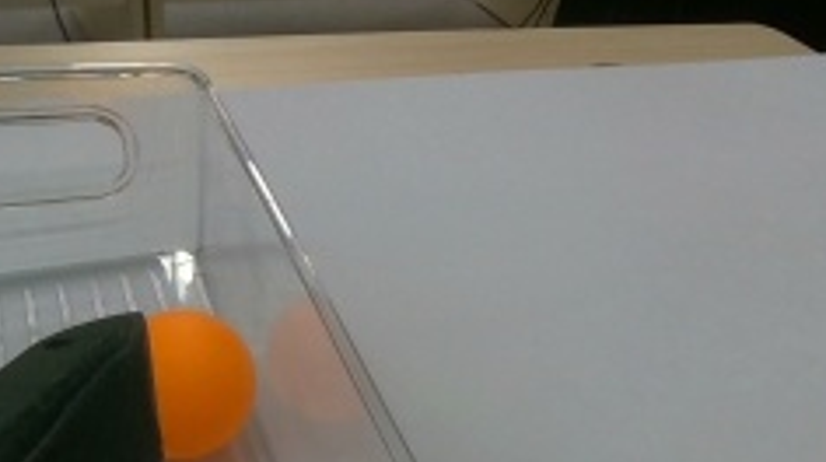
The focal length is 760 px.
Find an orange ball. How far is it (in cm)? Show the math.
Location: (201, 355)
Opposite edges: (197, 311), (211, 450)
Span in pixels = √((211 - 197)² + (450 - 311)²) = 140 px
Real span ≈ 3.7 cm
Distance from the camera = focal length · real span / span in pixels = 760 · 3.7 / 140 = 20.1 cm
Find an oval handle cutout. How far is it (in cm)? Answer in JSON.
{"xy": [15, 159], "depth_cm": 29.8}
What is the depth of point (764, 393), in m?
0.284
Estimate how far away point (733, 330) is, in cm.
30.9
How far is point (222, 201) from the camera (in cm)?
23.6
